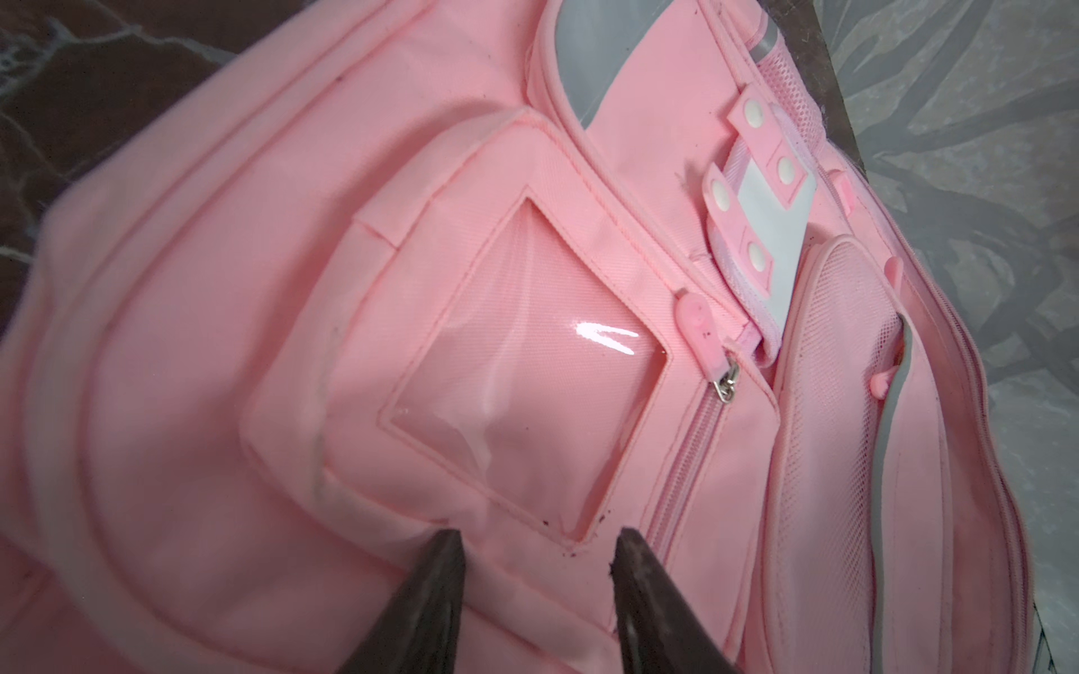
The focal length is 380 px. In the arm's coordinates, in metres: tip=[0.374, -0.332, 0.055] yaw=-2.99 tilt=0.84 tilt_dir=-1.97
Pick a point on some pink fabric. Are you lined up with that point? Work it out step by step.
Pink fabric: pixel (233, 291)
Going straight down, the gripper lands at: (518, 539)
Offset right in the image ~ -0.070 m
Offset up in the image ~ 0.054 m
Image right, in the arm's axes = (cos(yaw), sin(yaw)) = (cos(-2.99), sin(-2.99)) = (-0.989, -0.151)
Image up, in the arm's axes = (-sin(yaw), cos(yaw)) = (0.151, -0.989)
Move = offset right * image right + offset up * image up = -0.070 * (-0.989, -0.151) + 0.054 * (0.151, -0.989) = (0.077, -0.043) m
Goal = tip + move = (0.374, -0.332) + (0.077, -0.043) = (0.451, -0.375) m
Distance to move = sqrt(0.077**2 + (-0.043)**2) = 0.088 m
Lined up (within 0.02 m)? 0.088 >= 0.02, so no
